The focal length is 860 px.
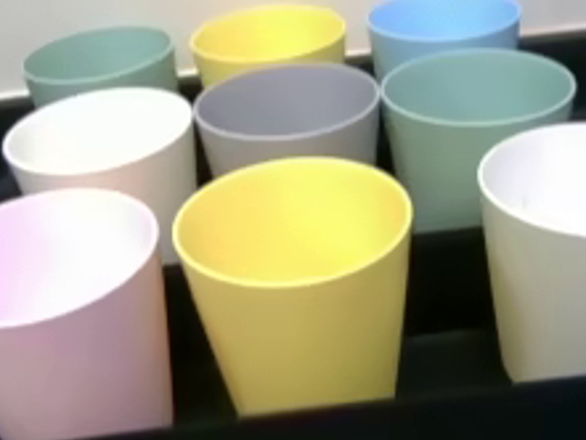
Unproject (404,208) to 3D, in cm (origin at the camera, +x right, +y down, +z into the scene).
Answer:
(3.4, -0.3, 26.2)

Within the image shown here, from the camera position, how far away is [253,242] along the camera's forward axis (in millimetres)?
300

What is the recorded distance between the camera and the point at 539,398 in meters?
0.261

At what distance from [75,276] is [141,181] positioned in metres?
0.053

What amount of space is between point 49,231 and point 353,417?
0.117 meters

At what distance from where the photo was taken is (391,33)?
415 mm

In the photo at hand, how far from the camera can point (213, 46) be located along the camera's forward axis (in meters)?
0.416

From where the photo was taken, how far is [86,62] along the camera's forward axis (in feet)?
1.419

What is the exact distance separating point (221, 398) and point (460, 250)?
0.106 meters

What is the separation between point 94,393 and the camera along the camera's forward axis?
0.834 ft

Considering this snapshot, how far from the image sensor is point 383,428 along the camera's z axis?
0.263 meters

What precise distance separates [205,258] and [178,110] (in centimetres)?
10.4

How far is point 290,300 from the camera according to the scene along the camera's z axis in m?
0.239

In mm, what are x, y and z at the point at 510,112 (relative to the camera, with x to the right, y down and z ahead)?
(93, -45, 365)

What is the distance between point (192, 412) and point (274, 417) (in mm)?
63

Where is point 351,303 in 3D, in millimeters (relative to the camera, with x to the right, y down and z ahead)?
(17, 24, 247)

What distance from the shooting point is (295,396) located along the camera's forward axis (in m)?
0.263
